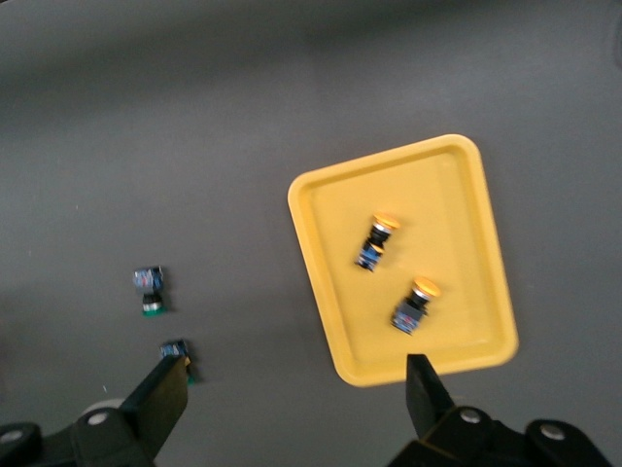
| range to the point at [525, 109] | 49.4 cm |
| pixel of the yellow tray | [437, 195] |
